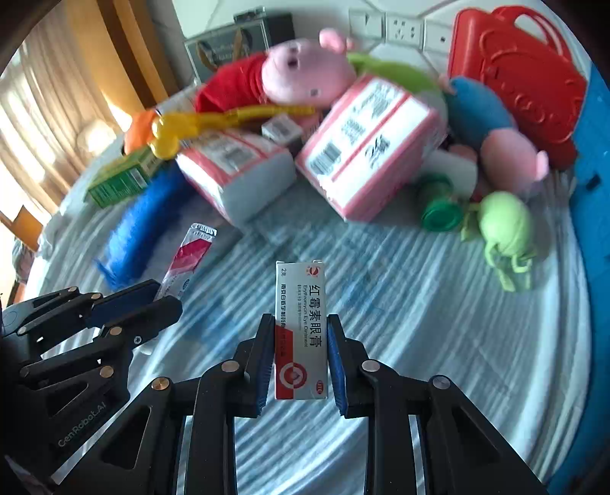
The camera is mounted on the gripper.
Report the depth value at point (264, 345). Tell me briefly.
I'd say 9.2 centimeters.

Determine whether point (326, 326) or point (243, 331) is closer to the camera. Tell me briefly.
Going with point (326, 326).

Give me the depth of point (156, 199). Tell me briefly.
It's 23.3 centimeters away.

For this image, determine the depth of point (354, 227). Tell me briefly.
Point (354, 227) sits about 21.2 centimeters away.

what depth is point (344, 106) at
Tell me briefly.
16.6 centimeters or so.

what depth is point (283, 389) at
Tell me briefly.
It's roughly 10.0 centimeters from the lens.

